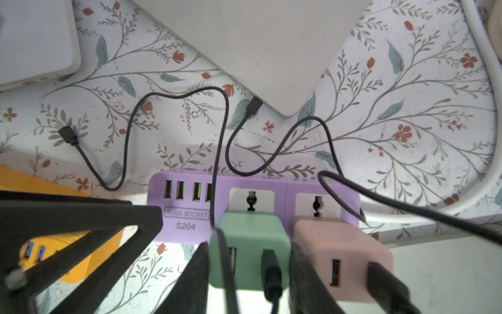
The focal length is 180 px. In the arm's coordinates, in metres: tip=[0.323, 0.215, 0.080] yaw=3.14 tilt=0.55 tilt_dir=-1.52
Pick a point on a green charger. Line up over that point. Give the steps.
Green charger: at (253, 230)
Going straight down, the gripper lands at: (249, 254)
Error right in the picture ≈ 0.002 m
Error up in the picture ≈ 0.014 m
Picture right, in the arm's axes = (cos(yaw), sin(yaw)) = (cos(3.14), sin(3.14)) = (-1.000, 0.002)
Picture up, in the arm's axes = (-sin(yaw), cos(yaw)) = (-0.002, -1.000)
Move = error right × picture right + error up × picture up = 0.002 × (-1.000, 0.002) + 0.014 × (-0.002, -1.000) = (-0.002, -0.014) m
New position = tip + move = (0.323, 0.215) + (-0.002, -0.014) = (0.321, 0.201) m
Length of the move = √((-0.002)² + (-0.014)²) = 0.014 m
Already lined up (within 0.02 m)? 0.014 < 0.02, so yes
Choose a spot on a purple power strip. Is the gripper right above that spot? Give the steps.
Purple power strip: at (185, 212)
Going straight down, the gripper lands at: (249, 254)
Error right in the picture ≈ -0.048 m
Error up in the picture ≈ 0.013 m
Picture right, in the arm's axes = (cos(yaw), sin(yaw)) = (cos(3.14), sin(3.14)) = (-1.000, 0.002)
Picture up, in the arm's axes = (-sin(yaw), cos(yaw)) = (-0.002, -1.000)
Move = error right × picture right + error up × picture up = -0.048 × (-1.000, 0.002) + 0.013 × (-0.002, -1.000) = (0.048, -0.013) m
New position = tip + move = (0.323, 0.215) + (0.048, -0.013) = (0.371, 0.202) m
Length of the move = √(0.048² + (-0.013)²) = 0.050 m
Lined up (within 0.02 m)? 0.050 ≥ 0.02, so no
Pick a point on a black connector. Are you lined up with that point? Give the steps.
Black connector: at (67, 133)
Going straight down, the gripper lands at: (249, 254)
Error right in the picture ≈ -0.169 m
Error up in the picture ≈ 0.072 m
Picture right, in the arm's axes = (cos(yaw), sin(yaw)) = (cos(3.14), sin(3.14)) = (-1.000, 0.002)
Picture up, in the arm's axes = (-sin(yaw), cos(yaw)) = (-0.002, -1.000)
Move = error right × picture right + error up × picture up = -0.169 × (-1.000, 0.002) + 0.072 × (-0.002, -1.000) = (0.169, -0.072) m
New position = tip + move = (0.323, 0.215) + (0.169, -0.072) = (0.492, 0.143) m
Length of the move = √(0.169² + (-0.072)²) = 0.184 m
Lined up (within 0.02 m)? 0.184 ≥ 0.02, so no
